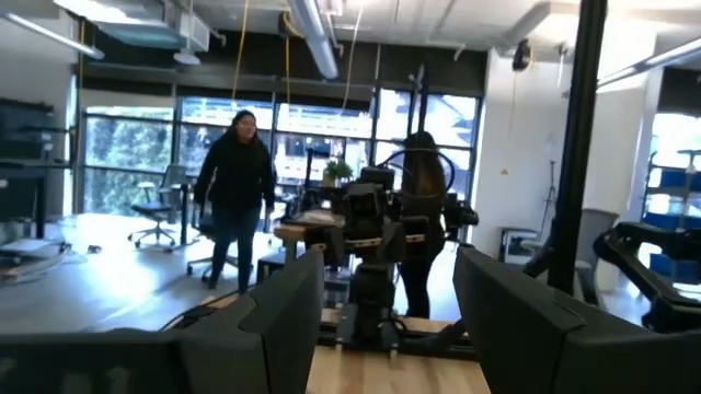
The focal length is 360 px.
### Am I right that the person at column 237, row 187 is closer to the camera than point column 137, row 252, or not? Answer in JSON.
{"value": true}

### Could you estimate how far point column 53, row 195 is from the camera, in meters? A rough figure will do. Answer in JSON.
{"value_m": 3.8}

### what depth is point column 431, row 26 at
I need it in meters. A rough figure will do. Answer in JSON.
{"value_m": 4.3}

### How far does the camera sit from point column 195, row 74, in meters? A rough figure will do. Answer in JSON.
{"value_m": 4.9}

